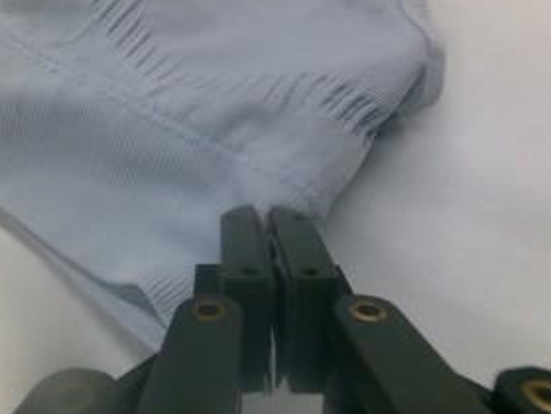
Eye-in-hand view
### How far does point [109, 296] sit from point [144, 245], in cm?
roughly 1.8 cm

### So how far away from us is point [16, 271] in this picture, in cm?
roughly 13.9 cm

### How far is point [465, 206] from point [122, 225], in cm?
roughly 11.7 cm

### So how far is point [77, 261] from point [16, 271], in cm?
roughly 3.3 cm

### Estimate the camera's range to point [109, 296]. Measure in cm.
roughly 11.9 cm

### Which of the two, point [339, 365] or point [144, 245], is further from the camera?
point [144, 245]

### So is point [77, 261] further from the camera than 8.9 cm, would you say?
yes

